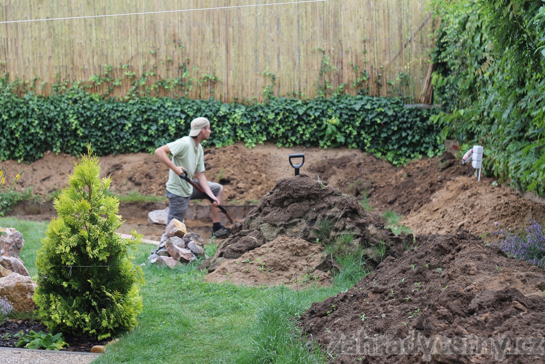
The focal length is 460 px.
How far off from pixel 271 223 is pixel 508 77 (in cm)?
332

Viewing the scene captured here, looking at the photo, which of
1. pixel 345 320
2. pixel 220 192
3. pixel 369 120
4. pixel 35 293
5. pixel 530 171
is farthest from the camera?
pixel 369 120

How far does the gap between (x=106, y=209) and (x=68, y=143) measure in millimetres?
8826

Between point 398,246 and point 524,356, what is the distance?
311cm

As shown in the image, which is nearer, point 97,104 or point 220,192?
point 220,192

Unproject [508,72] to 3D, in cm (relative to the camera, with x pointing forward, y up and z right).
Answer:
(512, 122, 264)

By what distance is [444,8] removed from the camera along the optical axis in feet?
18.1

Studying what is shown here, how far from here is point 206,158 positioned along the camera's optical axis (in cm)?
1098

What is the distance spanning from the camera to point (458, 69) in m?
8.58

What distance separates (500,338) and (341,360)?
92 cm

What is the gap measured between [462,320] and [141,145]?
10.1 metres

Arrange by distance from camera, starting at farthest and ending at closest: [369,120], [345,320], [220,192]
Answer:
[369,120] → [220,192] → [345,320]

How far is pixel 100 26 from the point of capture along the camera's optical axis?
11961 mm

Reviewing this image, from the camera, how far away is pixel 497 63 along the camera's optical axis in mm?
5371

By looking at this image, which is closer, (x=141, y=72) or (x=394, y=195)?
(x=394, y=195)

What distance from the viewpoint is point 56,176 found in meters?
11.3

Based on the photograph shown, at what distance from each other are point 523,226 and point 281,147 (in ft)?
21.7

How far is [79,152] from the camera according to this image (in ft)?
38.7

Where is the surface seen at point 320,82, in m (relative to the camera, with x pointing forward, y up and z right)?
(11.46, 2.49, 1.20)

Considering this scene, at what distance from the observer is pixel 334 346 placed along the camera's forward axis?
2943mm

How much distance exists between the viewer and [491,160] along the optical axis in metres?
6.90

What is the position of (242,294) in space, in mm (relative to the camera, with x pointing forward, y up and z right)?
(4629, -1139, -305)
